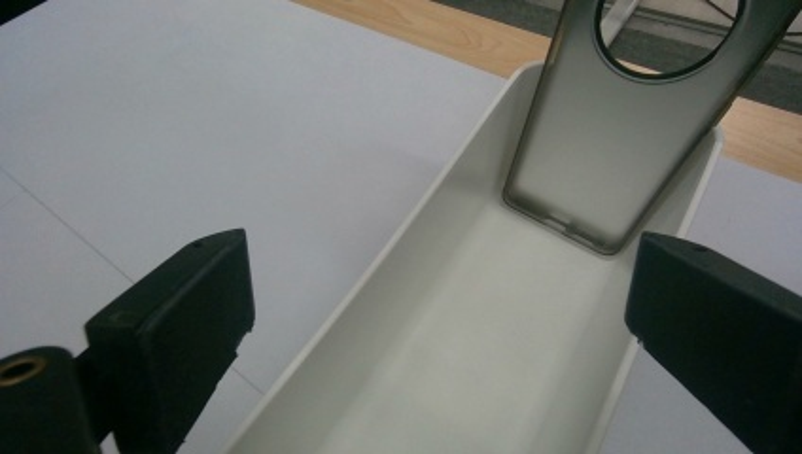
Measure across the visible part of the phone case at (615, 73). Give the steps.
Physical size ≈ 8.4 cm
Edges: (556, 29), (701, 139)
Size in pixels = √((701 - 556)² + (139 - 29)²) = 182 px
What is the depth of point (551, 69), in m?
0.21
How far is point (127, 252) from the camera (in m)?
0.28
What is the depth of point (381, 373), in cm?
22.7
